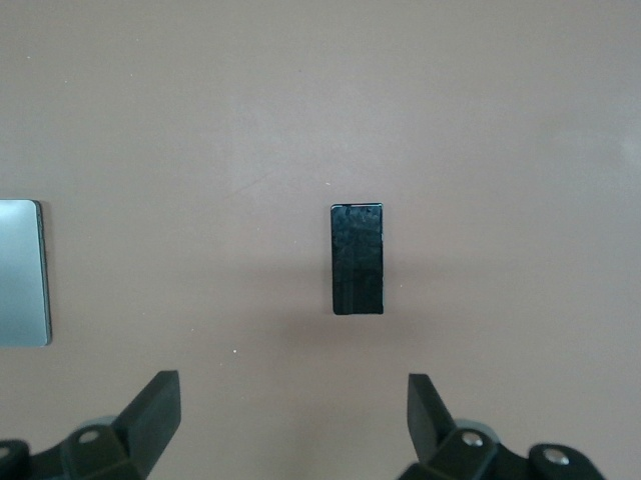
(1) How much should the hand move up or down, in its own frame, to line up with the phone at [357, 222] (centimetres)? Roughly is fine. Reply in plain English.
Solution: The TCP, moving up or down in the end effector's frame to center on the phone at [357, 222], needs to go 4 centimetres up.
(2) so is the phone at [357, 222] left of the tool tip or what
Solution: No
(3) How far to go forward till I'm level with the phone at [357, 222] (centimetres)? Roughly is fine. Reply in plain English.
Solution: The remaining forward travel before the fingers are even with the phone at [357, 222] is 38 centimetres.
